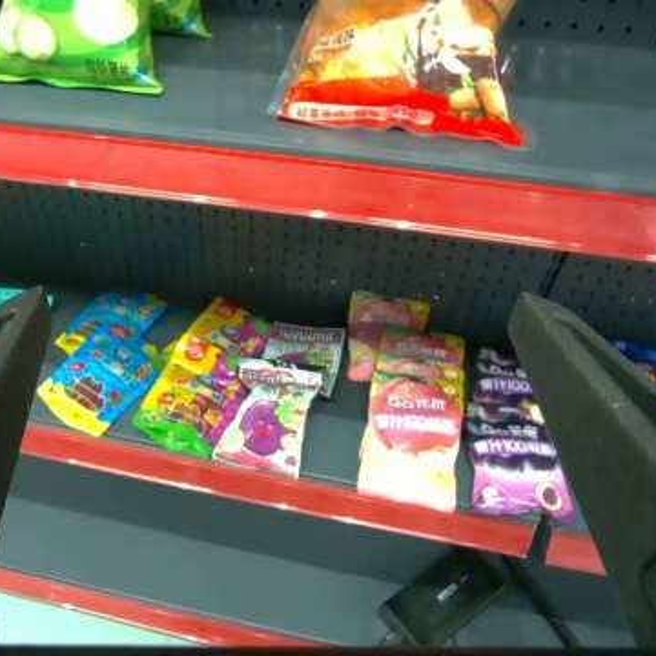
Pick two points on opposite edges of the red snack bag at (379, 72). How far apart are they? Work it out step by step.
Real size: about 15.4 cm
Opposite edges: (287, 72), (498, 72)
Size in the image = 498 - 287 = 211 px
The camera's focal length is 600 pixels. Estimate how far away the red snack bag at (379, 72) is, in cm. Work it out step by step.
Distance from the camera = focal length * real size / size in the image = 600 * 15.4 / 211 = 43.8 cm
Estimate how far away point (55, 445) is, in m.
0.756
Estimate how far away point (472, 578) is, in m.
0.979
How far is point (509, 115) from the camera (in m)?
0.466
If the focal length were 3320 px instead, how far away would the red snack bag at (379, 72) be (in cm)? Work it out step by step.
Distance from the camera = focal length * real size / size in the image = 3320 * 15.4 / 211 = 242.3 cm
